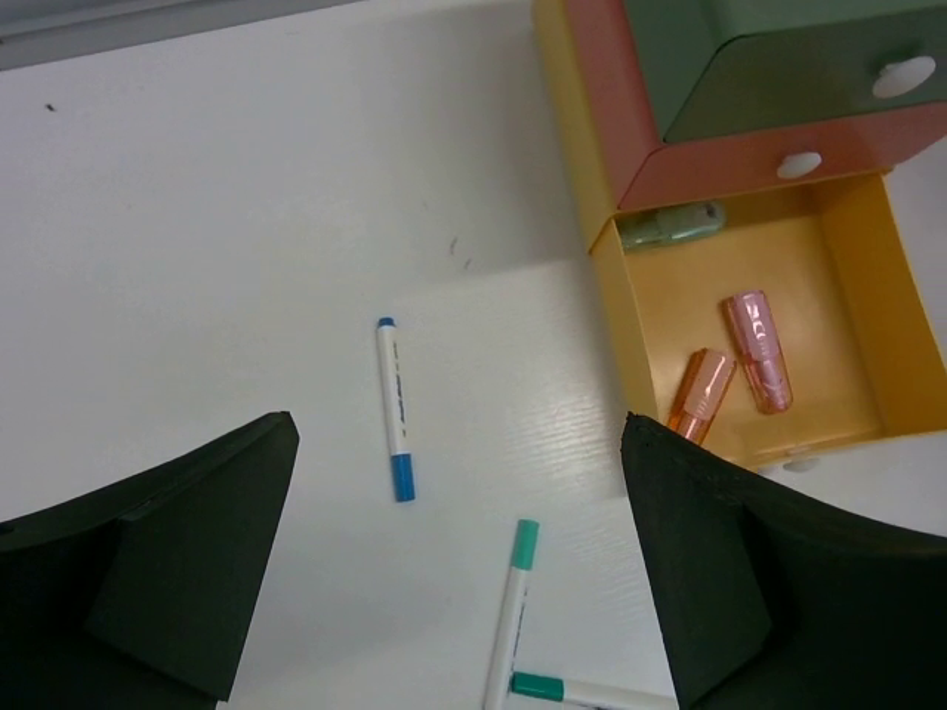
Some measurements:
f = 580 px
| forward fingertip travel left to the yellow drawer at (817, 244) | 24.8 cm |
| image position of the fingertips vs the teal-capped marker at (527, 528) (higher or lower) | higher |
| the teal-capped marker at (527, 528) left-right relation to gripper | right |
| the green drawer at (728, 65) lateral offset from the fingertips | right by 10.1 cm |
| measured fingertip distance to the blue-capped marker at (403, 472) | 23.4 cm |
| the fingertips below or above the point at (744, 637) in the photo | above |
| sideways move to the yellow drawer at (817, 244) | right by 25.6 cm |
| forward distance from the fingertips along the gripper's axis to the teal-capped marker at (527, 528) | 7.2 cm |
